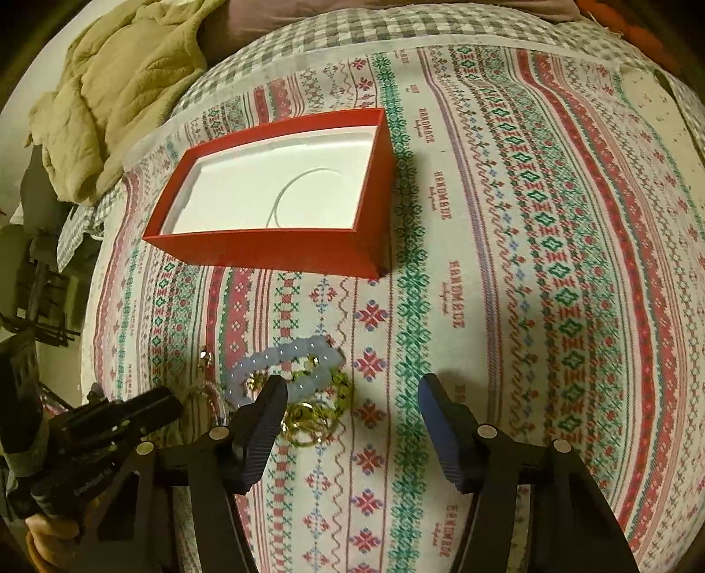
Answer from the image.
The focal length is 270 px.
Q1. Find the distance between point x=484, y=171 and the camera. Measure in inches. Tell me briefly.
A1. The estimated depth of point x=484, y=171 from the camera is 6.1in.

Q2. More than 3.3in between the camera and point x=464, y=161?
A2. yes

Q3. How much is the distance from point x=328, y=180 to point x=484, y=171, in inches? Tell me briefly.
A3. Going straight from point x=328, y=180 to point x=484, y=171 covers 4.2in.

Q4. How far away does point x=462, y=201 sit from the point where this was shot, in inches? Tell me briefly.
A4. Along the camera's viewing axis, point x=462, y=201 is 6.1in out.

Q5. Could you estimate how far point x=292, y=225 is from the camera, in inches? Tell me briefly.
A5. Point x=292, y=225 has a depth from the camera of 5.8in.

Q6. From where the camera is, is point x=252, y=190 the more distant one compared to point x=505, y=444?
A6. yes

